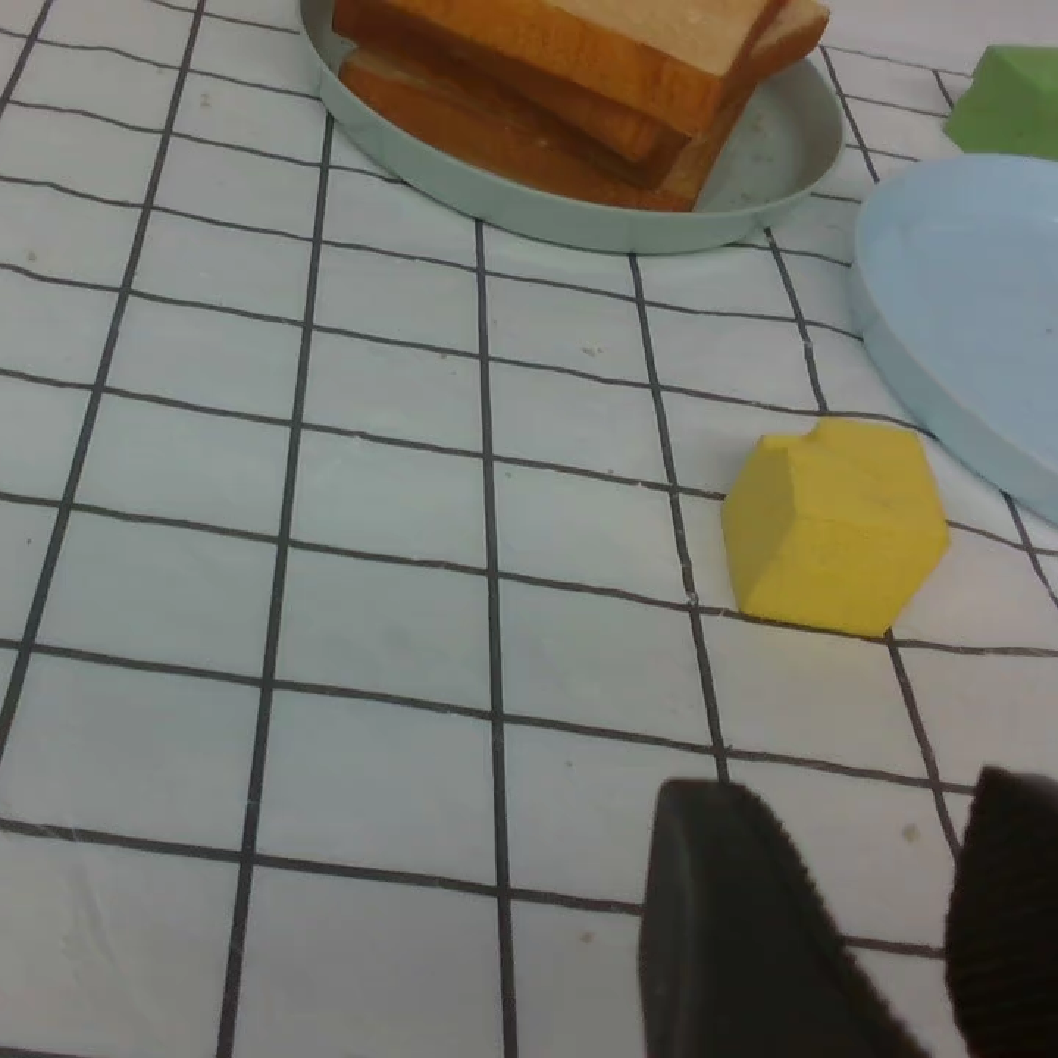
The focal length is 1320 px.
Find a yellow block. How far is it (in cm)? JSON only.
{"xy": [833, 519], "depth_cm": 29.9}
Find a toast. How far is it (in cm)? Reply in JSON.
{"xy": [651, 53], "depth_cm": 39.5}
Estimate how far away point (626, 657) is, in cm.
31.0
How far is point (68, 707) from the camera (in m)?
0.267
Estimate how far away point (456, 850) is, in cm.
26.2
